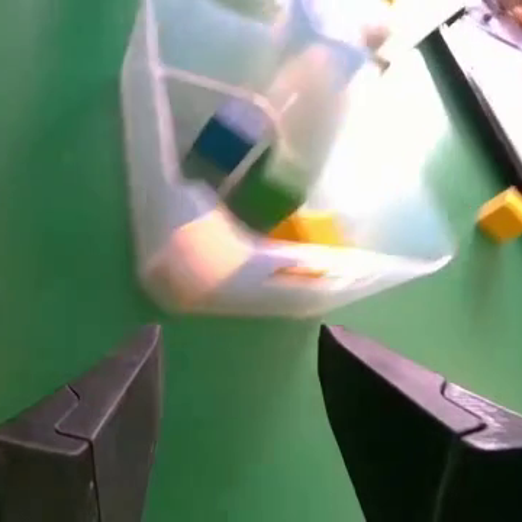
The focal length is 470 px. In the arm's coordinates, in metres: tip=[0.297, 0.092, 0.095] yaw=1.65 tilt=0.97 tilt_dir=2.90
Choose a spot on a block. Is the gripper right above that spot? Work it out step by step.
Block: pixel (506, 212)
Spot straight below the gripper: (117, 430)
Offset right in the image ≈ 0.317 m
Offset up in the image ≈ 0.203 m
Image right, in the arm's axes = (cos(yaw), sin(yaw)) = (cos(1.65), sin(1.65)) = (-0.079, 0.997)
Image up, in the arm's axes = (-sin(yaw), cos(yaw)) = (-0.997, -0.079)
Move = offset right · image right + offset up · image up = 0.317 · (-0.079, 0.997) + 0.203 · (-0.997, -0.079) = (-0.227, 0.300) m
New position = tip + move = (0.297, 0.092) + (-0.227, 0.300) = (0.070, 0.392) m
Length of the move = √((-0.227)² + 0.300²) = 0.376 m
Lined up (within 0.02 m)? 0.376 ≥ 0.02, so no
